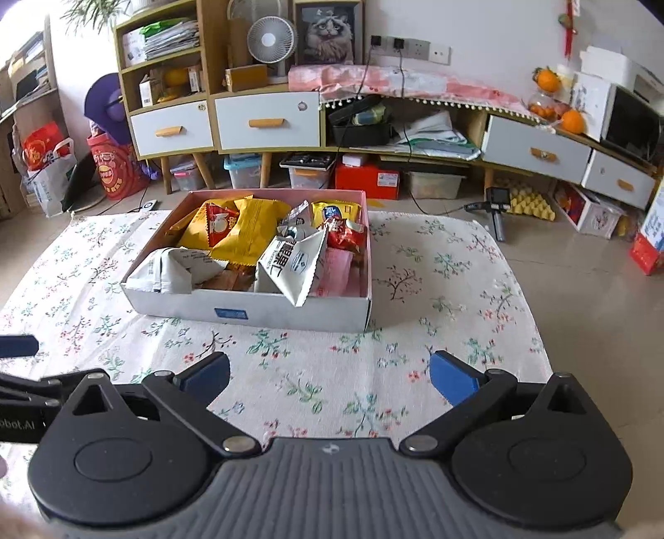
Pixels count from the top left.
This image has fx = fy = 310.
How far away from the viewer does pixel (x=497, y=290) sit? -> 12.8 inches
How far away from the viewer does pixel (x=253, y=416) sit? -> 8.8 inches
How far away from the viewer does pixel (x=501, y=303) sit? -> 12.2 inches
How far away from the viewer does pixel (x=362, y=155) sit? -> 40.3 inches
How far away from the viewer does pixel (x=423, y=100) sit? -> 32.9 inches
